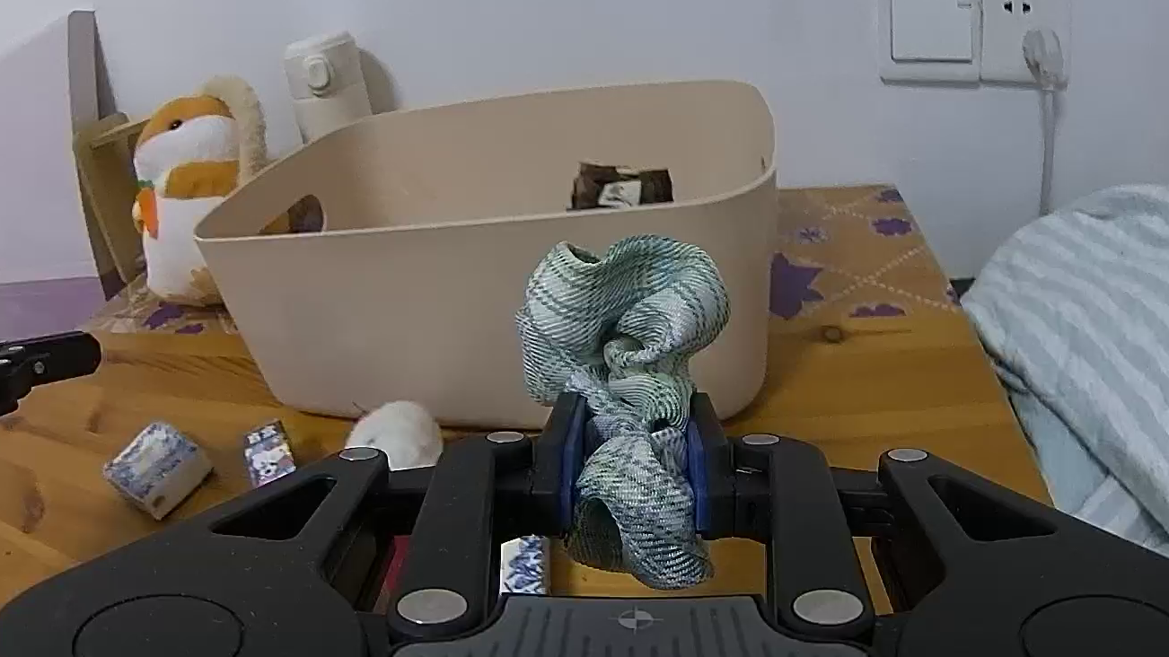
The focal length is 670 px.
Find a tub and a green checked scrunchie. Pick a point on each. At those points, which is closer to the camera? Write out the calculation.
Tub: pixel (388, 319), depth ≈ 27.6 cm
Green checked scrunchie: pixel (630, 319), depth ≈ 13.2 cm
Compare the depths: 13.2 < 27.6
Closer: green checked scrunchie
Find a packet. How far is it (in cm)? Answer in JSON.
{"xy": [159, 467], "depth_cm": 27.7}
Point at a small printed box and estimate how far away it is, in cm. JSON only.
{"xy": [271, 449], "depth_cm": 28.0}
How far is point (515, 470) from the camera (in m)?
0.097
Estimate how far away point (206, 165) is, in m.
0.426
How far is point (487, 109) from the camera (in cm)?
43.7
